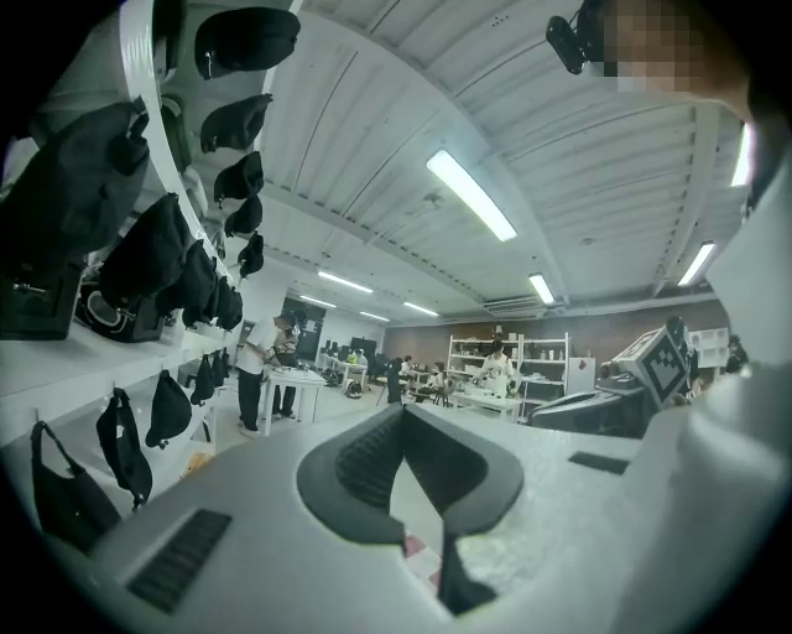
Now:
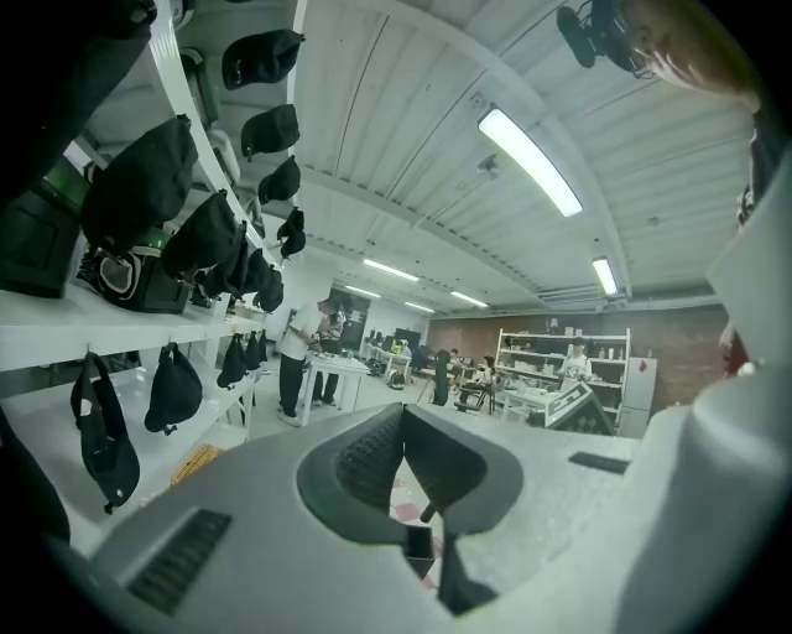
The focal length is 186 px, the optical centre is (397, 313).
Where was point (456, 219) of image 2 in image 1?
[406, 238]
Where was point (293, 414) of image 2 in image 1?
[255, 428]
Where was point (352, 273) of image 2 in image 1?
[307, 282]
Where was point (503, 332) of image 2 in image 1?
[453, 338]
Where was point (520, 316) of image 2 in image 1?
[468, 323]
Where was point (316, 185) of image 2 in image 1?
[274, 200]
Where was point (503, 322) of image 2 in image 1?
[453, 329]
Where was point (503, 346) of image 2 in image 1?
[453, 351]
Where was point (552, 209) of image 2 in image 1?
[490, 235]
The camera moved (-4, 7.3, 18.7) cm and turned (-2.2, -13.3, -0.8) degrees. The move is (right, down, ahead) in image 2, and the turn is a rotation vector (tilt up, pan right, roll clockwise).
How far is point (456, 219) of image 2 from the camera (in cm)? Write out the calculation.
Same point in image 1: (406, 238)
Lens distortion: small
Corrected for the turn = (406, 238) rotated by (2.2, 13.3, 0.8) degrees = (452, 227)
Disparity in y = 227 − 219 = 8 px, too small to triangulate
Depth ≈ 237.8 cm
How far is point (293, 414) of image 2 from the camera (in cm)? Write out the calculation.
Same point in image 1: (255, 428)
Lens distortion: too large to triangulate
Depth ≈ 170.7 cm
